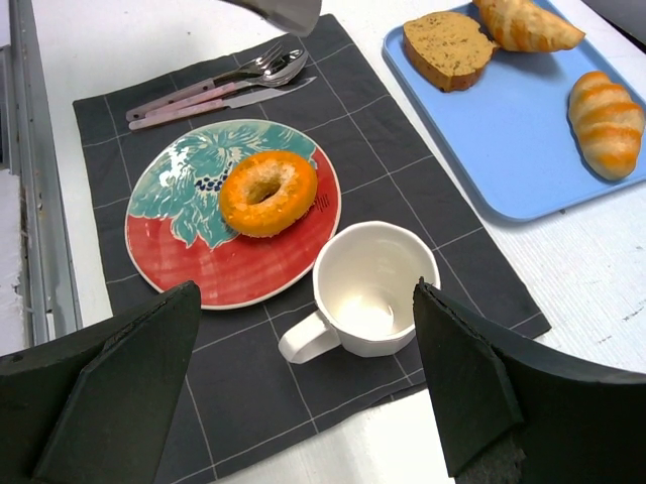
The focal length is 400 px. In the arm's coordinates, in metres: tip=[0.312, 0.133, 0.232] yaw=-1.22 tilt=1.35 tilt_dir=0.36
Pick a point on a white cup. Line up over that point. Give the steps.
White cup: at (373, 287)
Where the gripper would land: (329, 377)
Gap right in the picture ~ 0.039 m
Gap up in the picture ~ 0.068 m
Picture right, in the arm's axes = (cos(yaw), sin(yaw)) = (cos(-1.22), sin(-1.22)) = (0.344, -0.939)
Picture up, in the arm's axes = (-sin(yaw), cos(yaw)) = (0.939, 0.344)
Move = gap right * picture right + gap up * picture up = 0.039 * (0.344, -0.939) + 0.068 * (0.939, 0.344) = (0.077, -0.013) m
Target = tip + move = (0.312, 0.133) + (0.077, -0.013) = (0.389, 0.120) m
Length of the move = sqrt(0.077**2 + (-0.013)**2) = 0.078 m
Lined up before the move (within 0.02 m)? 0.078 >= 0.02, so no
